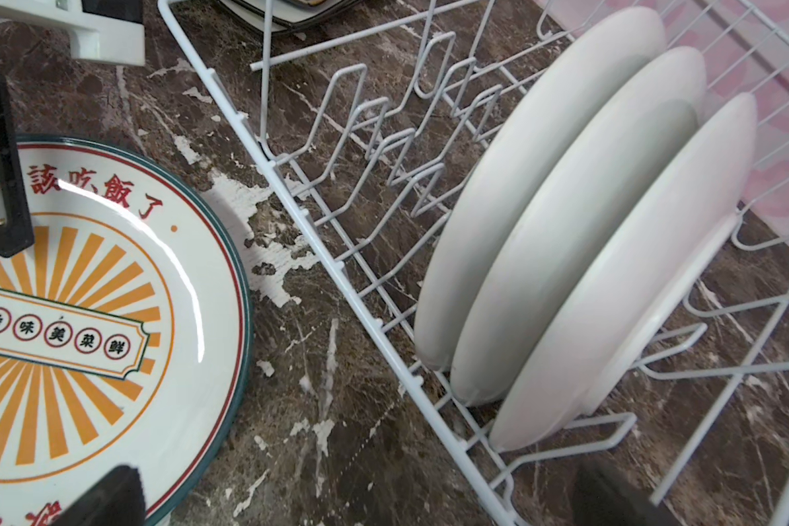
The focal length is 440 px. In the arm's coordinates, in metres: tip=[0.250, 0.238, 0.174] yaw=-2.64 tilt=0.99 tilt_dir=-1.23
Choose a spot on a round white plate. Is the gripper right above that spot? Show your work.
Round white plate: at (622, 41)
Going straight down, the gripper lands at: (277, 494)
Gap right in the image ≈ 0.102 m
Gap up in the image ≈ 0.141 m
Image right, in the arm's axes = (cos(yaw), sin(yaw)) = (cos(-2.64), sin(-2.64)) = (-0.877, -0.481)
Image up, in the arm's axes = (-sin(yaw), cos(yaw)) = (0.481, -0.877)
Move = gap right · image right + gap up · image up = 0.102 · (-0.877, -0.481) + 0.141 · (0.481, -0.877) = (-0.022, -0.173) m
New position = tip + move = (0.250, 0.238) + (-0.022, -0.173) = (0.228, 0.065) m
Length of the move = √((-0.022)² + (-0.173)²) = 0.174 m
Lined up (within 0.02 m)? 0.174 ≥ 0.02, so no
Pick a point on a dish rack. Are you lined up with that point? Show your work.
Dish rack: at (376, 174)
Going straight down, the gripper lands at: (277, 494)
Gap right in the image ≈ 0.059 m
Gap up in the image ≈ 0.203 m
Image right, in the arm's axes = (cos(yaw), sin(yaw)) = (cos(-2.64), sin(-2.64)) = (-0.877, -0.481)
Image up, in the arm's axes = (-sin(yaw), cos(yaw)) = (0.481, -0.877)
Move = gap right · image right + gap up · image up = 0.059 · (-0.877, -0.481) + 0.203 · (0.481, -0.877) = (0.046, -0.206) m
New position = tip + move = (0.250, 0.238) + (0.046, -0.206) = (0.296, 0.032) m
Length of the move = √(0.046² + (-0.206)²) = 0.211 m
Lined up (within 0.02 m)? 0.211 ≥ 0.02, so no
